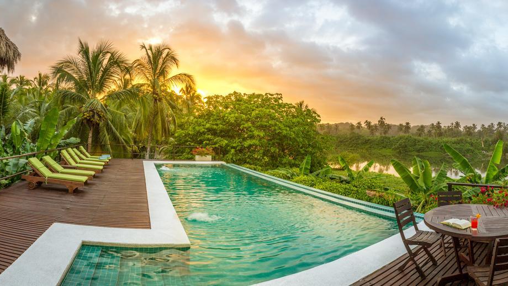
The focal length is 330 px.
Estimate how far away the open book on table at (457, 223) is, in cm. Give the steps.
Endpoints: (441, 221), (471, 225)
Actual size ~ 30.3 cm
Size in pixels = sqrt((471 - 441)**2 + (225 - 221)**2) = 30 px
Distance from the camera = focal length * actual size / size in pixels = 330 * 30.3 / 30 = 333.3 cm
